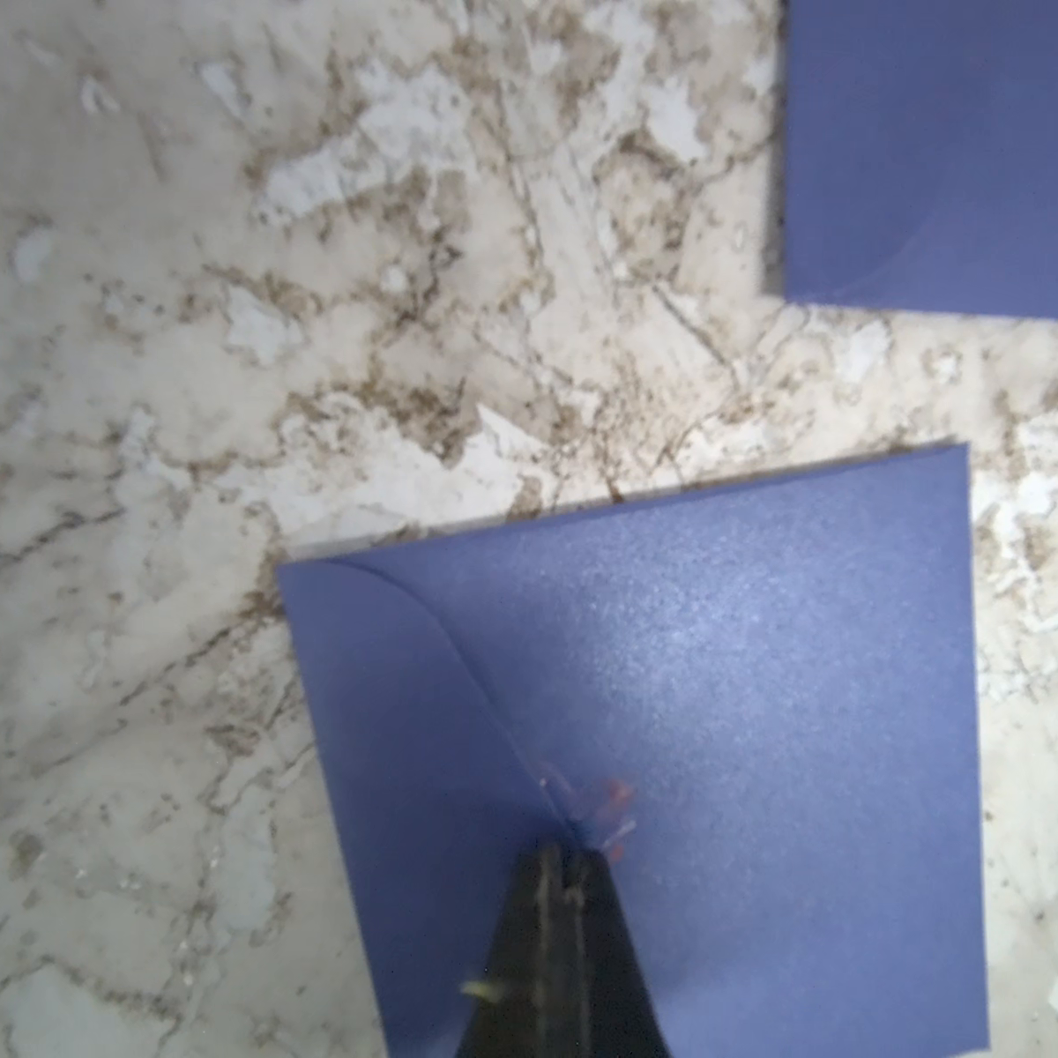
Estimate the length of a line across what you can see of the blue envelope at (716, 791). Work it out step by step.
Real span: about 10.5 cm
Edges: (344, 857), (977, 746)
Apparent span = sqrt((977 - 344)^2 + (857 - 746)^2) = 643 px
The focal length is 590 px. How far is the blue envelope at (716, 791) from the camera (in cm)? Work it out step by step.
Distance from the camera = focal length * real span / apparent span = 590 * 10.5 / 643 = 9.6 cm
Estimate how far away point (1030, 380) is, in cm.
9.6
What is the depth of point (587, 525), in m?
0.09
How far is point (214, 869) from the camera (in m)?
0.09
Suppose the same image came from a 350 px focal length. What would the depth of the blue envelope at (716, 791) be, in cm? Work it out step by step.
Distance from the camera = focal length * real span / apparent span = 350 * 10.5 / 643 = 5.7 cm
